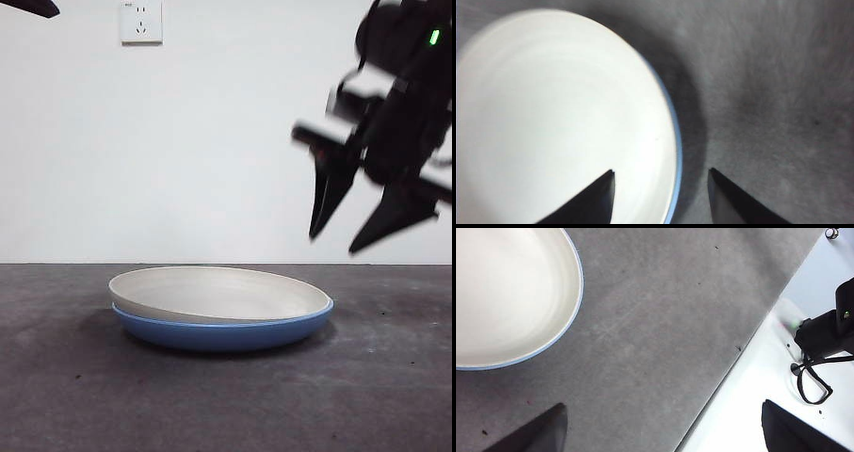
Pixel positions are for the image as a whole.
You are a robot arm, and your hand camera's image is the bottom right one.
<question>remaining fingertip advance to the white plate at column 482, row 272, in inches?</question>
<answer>8.4 in</answer>
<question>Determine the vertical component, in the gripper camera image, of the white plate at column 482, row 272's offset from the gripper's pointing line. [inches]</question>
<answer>Up by 0.2 in</answer>
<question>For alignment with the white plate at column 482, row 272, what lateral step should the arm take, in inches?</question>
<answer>Left by 6.6 in</answer>
